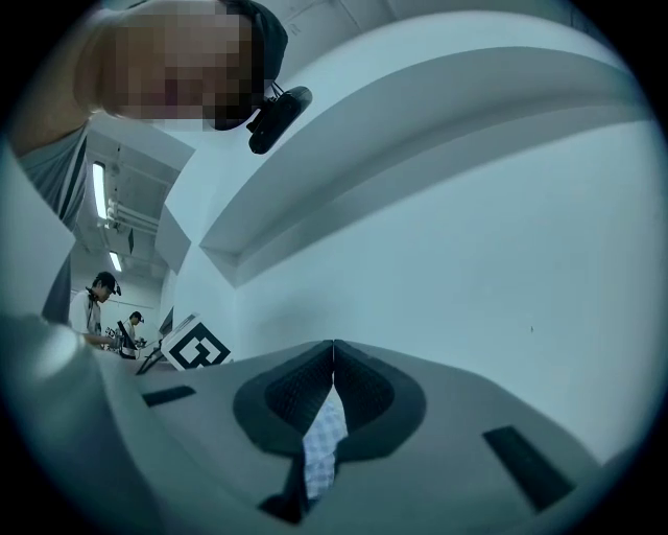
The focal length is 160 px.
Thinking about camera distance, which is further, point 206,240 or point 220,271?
point 220,271

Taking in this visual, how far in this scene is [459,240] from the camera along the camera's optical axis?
0.677 feet

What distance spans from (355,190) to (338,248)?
138 millimetres

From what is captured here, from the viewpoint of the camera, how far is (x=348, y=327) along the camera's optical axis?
10.96 inches

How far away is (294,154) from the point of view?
0.940ft

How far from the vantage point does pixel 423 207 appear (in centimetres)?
24.7

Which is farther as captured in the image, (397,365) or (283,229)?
(283,229)

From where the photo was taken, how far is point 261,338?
405 millimetres

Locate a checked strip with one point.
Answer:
(324, 444)

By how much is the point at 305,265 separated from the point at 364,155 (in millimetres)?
296

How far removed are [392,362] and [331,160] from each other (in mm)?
384

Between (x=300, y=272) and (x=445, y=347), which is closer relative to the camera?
(x=445, y=347)

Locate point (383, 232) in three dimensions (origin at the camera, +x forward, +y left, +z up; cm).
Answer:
(28.0, -9.3, 6.4)

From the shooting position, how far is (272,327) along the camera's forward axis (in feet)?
1.273

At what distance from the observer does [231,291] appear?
0.535 meters

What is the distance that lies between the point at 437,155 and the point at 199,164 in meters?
0.939

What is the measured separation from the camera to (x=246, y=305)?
477 millimetres

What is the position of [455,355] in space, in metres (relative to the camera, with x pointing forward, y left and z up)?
(0.176, -0.176, -0.127)
